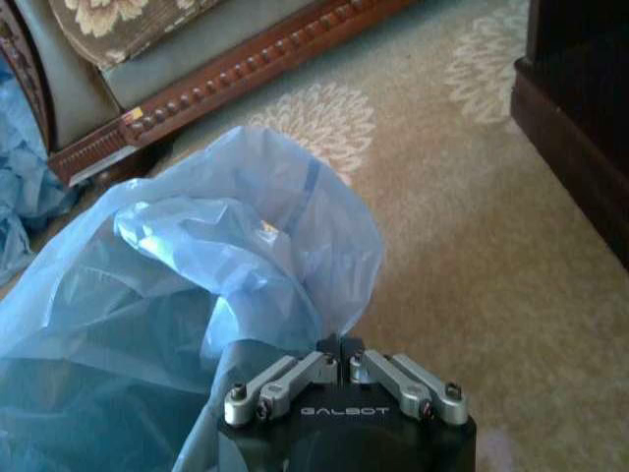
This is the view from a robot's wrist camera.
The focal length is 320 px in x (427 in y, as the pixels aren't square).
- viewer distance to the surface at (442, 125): 61.2 cm.
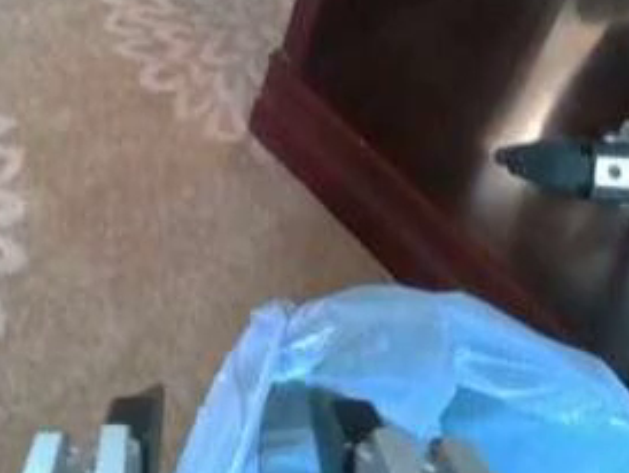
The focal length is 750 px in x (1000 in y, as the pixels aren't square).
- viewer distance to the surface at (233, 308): 64.4 cm.
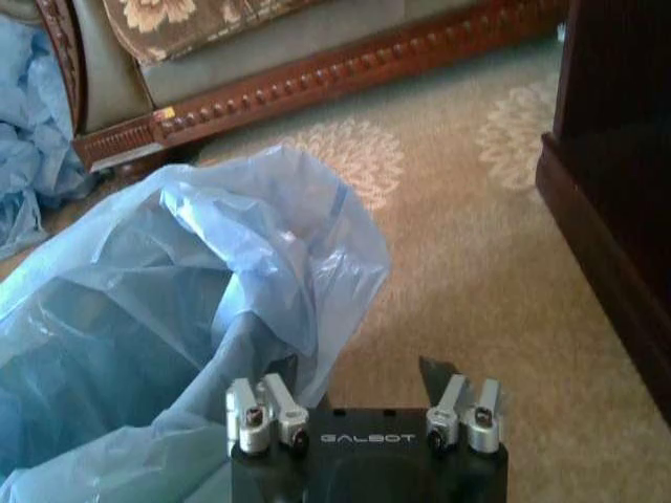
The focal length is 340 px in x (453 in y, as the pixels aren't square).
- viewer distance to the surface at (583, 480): 34.4 cm.
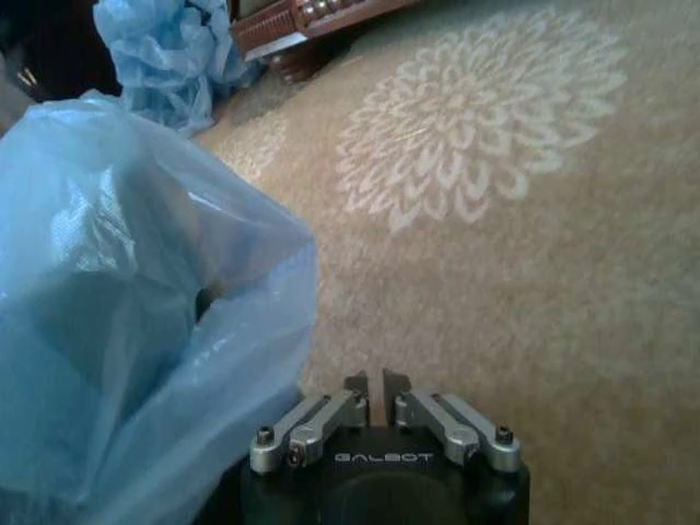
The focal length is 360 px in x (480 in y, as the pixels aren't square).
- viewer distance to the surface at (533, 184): 42.0 cm.
